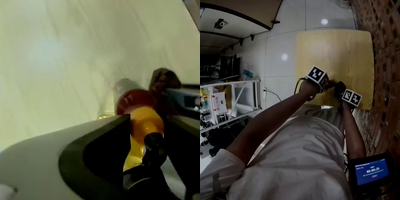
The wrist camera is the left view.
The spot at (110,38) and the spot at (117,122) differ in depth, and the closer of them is the spot at (117,122).
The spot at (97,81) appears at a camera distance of 25.5 centimeters.
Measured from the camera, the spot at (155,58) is 25.6 centimeters away.
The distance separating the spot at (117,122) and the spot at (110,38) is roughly 21.2 centimeters.
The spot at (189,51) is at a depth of 25.9 centimeters.
